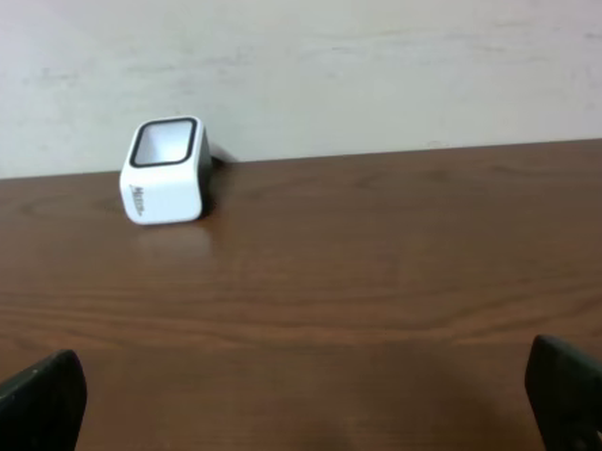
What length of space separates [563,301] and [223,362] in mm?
256

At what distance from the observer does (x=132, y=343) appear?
0.341 m

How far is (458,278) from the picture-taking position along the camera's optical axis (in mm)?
364

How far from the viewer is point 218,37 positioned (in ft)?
1.748

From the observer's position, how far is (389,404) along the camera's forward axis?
0.272 m

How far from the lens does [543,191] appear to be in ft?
1.540

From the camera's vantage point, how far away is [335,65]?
54.0 centimetres

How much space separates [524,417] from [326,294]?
0.164 m

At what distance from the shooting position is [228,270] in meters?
0.409

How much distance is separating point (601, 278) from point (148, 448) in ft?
1.155

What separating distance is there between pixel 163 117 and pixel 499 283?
0.463 metres

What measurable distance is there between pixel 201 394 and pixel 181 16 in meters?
0.439

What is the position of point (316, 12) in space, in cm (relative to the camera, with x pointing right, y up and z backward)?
(1.8, 24.8, -51.0)

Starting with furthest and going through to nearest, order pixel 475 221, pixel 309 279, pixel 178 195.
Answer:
pixel 178 195 → pixel 475 221 → pixel 309 279

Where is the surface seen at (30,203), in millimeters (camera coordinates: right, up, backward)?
(-362, 29, -580)

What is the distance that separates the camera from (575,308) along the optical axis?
12.73 inches

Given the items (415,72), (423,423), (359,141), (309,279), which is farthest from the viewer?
(359,141)

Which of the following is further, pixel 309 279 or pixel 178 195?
pixel 178 195

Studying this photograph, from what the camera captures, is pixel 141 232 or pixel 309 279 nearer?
pixel 309 279

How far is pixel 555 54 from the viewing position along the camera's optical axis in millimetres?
516

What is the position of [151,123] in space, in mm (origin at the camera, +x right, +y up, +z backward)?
(-179, 121, -522)

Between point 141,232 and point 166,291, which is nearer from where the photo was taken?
point 166,291

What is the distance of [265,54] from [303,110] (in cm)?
8.3
